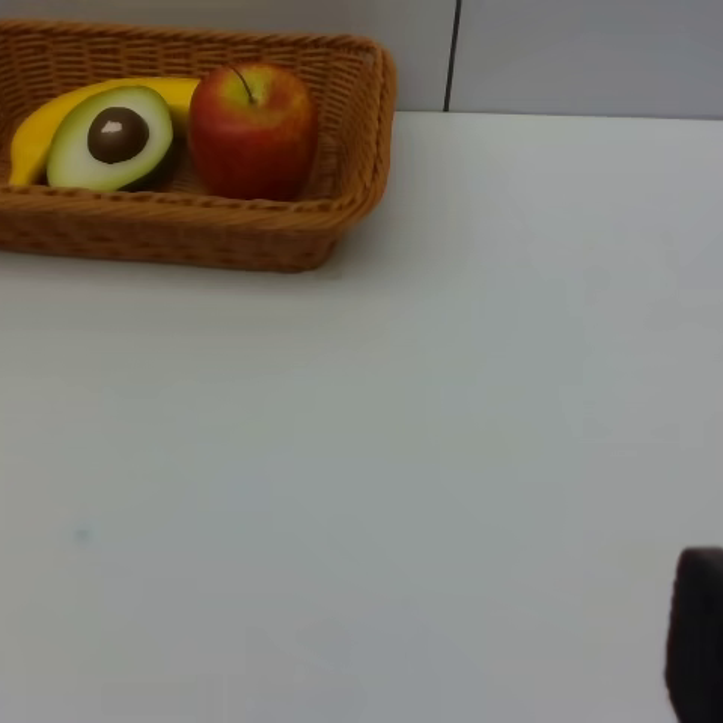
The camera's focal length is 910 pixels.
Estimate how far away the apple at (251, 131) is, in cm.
55.5
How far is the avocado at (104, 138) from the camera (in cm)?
57.4
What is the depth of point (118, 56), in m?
0.660
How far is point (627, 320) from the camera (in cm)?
55.5
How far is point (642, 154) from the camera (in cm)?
67.1
